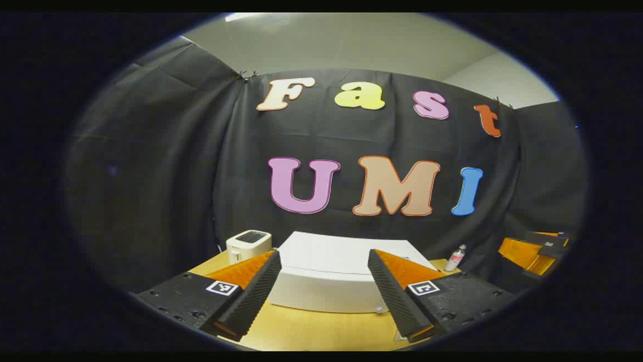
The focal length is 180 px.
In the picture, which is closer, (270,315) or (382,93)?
(270,315)

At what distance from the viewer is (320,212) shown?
2.206ft

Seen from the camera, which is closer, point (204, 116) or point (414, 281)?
point (414, 281)

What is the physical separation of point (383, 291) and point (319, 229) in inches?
23.64

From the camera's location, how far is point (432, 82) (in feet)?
1.938

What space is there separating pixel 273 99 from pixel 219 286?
81.5 cm

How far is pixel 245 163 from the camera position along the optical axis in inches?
28.27

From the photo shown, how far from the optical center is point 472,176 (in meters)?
0.537

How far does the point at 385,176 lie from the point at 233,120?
745 mm

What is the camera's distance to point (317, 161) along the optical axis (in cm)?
67.5

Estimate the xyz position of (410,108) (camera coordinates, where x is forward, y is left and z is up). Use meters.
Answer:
(0.623, -0.375, 0.354)

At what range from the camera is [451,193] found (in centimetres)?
59.1

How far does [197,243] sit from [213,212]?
21.0 centimetres

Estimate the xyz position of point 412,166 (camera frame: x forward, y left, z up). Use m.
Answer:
(0.620, -0.354, 0.067)

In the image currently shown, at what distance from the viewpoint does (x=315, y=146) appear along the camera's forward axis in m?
0.679

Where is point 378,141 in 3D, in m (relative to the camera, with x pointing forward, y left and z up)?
(0.645, -0.222, 0.173)

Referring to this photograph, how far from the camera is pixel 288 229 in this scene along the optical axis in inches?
27.26

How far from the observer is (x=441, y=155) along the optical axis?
60.1cm

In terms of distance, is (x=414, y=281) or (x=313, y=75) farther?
(x=313, y=75)

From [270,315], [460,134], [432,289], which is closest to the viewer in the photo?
[432,289]

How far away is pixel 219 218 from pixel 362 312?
2.455ft

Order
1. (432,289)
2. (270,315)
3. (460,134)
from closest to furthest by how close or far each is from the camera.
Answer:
(432,289)
(270,315)
(460,134)

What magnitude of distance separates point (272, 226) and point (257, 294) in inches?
25.95
